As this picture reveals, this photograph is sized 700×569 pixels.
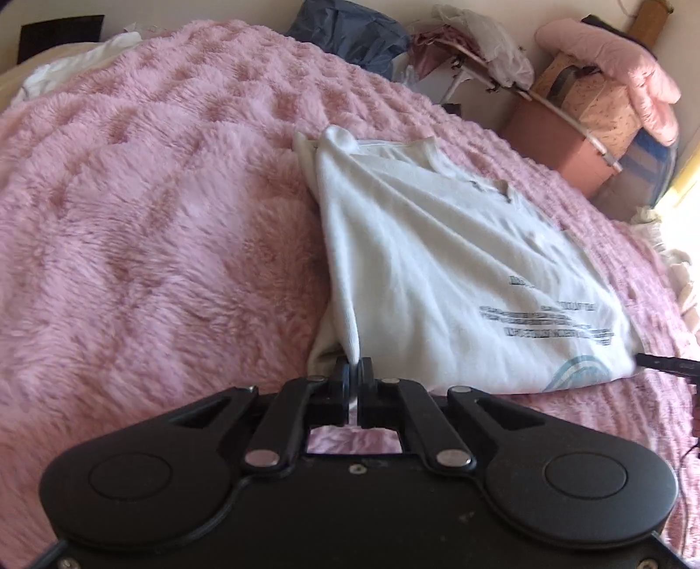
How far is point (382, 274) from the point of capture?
0.188m

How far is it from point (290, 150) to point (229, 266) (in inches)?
5.90

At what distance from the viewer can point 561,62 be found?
44.84 inches

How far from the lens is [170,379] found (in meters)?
0.120

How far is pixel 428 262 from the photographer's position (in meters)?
0.218

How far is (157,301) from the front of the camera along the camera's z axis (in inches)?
5.42

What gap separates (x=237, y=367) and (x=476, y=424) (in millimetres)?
110

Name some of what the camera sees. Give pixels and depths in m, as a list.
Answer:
- dark blue bag (350, 39): 1.117 m
- pink fluffy blanket (153, 218): 0.161 m
- pink storage box (564, 135): 1.200 m
- white T-shirt (437, 262): 0.228 m

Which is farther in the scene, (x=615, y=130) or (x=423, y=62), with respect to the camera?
(x=423, y=62)

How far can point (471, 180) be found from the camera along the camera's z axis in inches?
16.96

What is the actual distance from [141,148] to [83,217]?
0.261 feet

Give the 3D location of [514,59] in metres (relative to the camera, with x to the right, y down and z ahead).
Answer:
(0.659, -0.962, 1.030)

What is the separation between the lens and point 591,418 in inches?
8.83

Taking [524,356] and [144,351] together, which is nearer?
[144,351]

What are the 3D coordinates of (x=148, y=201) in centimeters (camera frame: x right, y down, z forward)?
(-13.0, -5.1, 16.5)

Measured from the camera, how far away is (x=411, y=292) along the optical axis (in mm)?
185

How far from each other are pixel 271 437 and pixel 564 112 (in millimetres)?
1708

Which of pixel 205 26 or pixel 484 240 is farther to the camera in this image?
pixel 205 26
